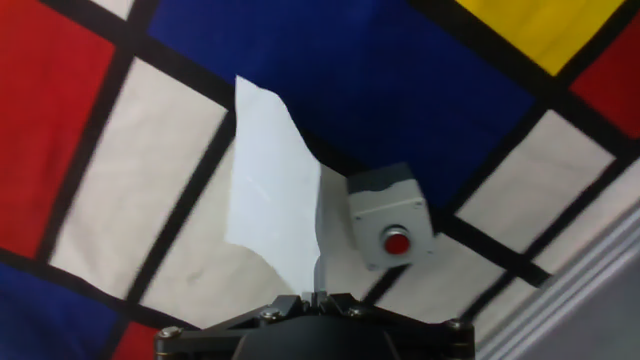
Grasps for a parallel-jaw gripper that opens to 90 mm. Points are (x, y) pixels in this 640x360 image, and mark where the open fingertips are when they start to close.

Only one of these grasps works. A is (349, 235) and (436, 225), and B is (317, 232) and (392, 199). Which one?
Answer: A

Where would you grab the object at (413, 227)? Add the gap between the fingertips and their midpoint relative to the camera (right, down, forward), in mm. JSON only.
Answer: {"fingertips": [[348, 236], [434, 215]], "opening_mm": 90, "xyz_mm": [70, 52, 463]}

